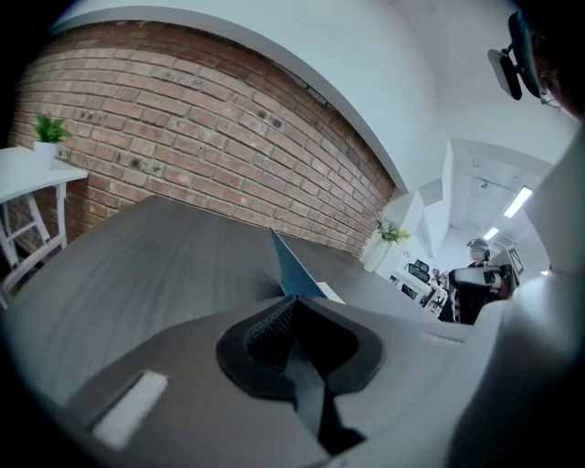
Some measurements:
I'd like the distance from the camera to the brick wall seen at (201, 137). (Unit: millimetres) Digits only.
381
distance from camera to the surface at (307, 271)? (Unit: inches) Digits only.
16.8
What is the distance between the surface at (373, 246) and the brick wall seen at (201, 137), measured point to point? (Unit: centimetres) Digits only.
130.4
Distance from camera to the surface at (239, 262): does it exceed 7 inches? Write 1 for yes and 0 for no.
1
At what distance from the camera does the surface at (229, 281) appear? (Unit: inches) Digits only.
9.1
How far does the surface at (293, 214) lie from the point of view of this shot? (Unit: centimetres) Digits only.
68.0
